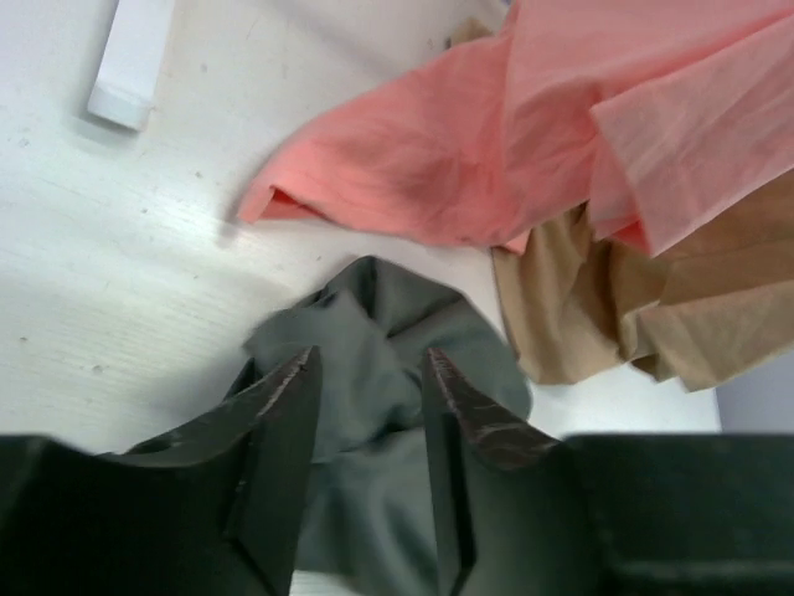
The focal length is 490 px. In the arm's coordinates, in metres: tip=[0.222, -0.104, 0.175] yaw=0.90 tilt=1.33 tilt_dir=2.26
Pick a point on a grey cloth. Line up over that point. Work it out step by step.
Grey cloth: pixel (374, 322)
Spot straight below the gripper: (189, 414)
Offset right in the picture ≈ 0.090 m
Offset up in the picture ≈ 0.061 m
Picture right, in the arm's axes = (cos(yaw), sin(yaw)) = (cos(0.90), sin(0.90)) = (0.622, 0.783)
Picture up, in the arm's axes = (-sin(yaw), cos(yaw)) = (-0.783, 0.622)
Move = offset right × picture right + offset up × picture up = 0.090 × (0.622, 0.783) + 0.061 × (-0.783, 0.622) = (0.008, 0.108) m
New position = tip + move = (0.222, -0.104) + (0.008, 0.108) = (0.230, 0.004) m
Distance to move = √(0.008² + 0.108²) = 0.108 m
Lined up already (within 0.02 m)? 0.108 ≥ 0.02, so no
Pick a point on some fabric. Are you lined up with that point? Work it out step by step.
Fabric: pixel (699, 313)
Spot straight below the gripper: (189, 414)
Offset right in the picture ≈ 0.305 m
Offset up in the picture ≈ 0.085 m
Picture right, in the arm's axes = (cos(yaw), sin(yaw)) = (cos(0.90), sin(0.90)) = (0.622, 0.783)
Picture up, in the arm's axes = (-sin(yaw), cos(yaw)) = (-0.783, 0.622)
Move = offset right × picture right + offset up × picture up = 0.305 × (0.622, 0.783) + 0.085 × (-0.783, 0.622) = (0.123, 0.292) m
New position = tip + move = (0.222, -0.104) + (0.123, 0.292) = (0.345, 0.188) m
Distance to move = √(0.123² + 0.292²) = 0.317 m
Lined up (within 0.02 m)? 0.317 ≥ 0.02, so no
